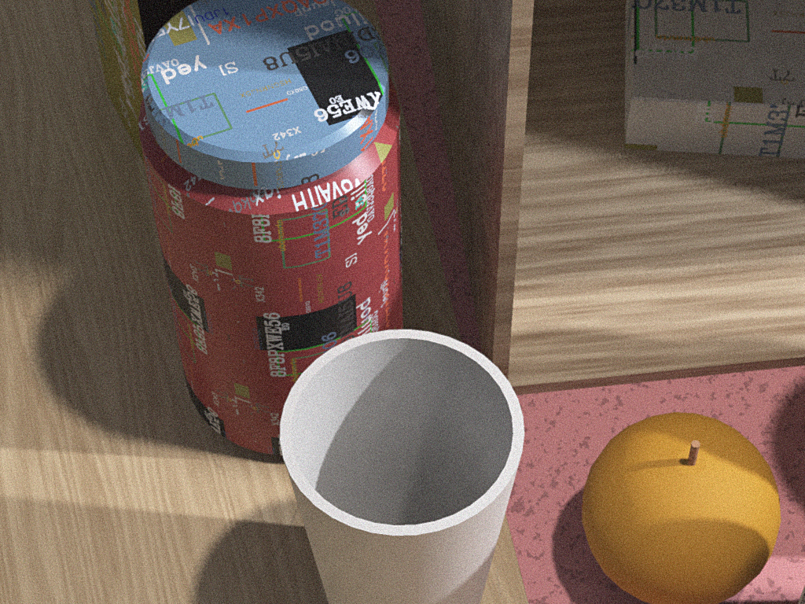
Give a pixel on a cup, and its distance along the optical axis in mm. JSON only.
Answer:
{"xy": [402, 465], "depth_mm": 536}

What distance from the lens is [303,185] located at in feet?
1.581

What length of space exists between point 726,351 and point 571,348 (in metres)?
0.053

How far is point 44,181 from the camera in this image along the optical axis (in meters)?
0.661

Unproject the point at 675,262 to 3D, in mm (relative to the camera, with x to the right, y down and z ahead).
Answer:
(97, -14, 628)

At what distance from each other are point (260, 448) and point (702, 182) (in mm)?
194

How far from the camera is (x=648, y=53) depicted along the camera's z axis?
65.1 centimetres

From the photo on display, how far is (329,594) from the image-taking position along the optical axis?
521 mm

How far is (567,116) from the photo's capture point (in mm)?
670

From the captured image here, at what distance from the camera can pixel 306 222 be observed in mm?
488

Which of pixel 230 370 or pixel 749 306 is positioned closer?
pixel 230 370

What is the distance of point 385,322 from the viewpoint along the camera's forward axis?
21.74 inches

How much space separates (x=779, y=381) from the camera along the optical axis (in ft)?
1.979

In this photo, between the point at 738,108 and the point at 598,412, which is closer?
the point at 598,412

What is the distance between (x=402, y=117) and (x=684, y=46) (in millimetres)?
109

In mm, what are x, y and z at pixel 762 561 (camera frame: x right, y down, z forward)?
(107, 77, 526)

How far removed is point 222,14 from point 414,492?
0.157 m
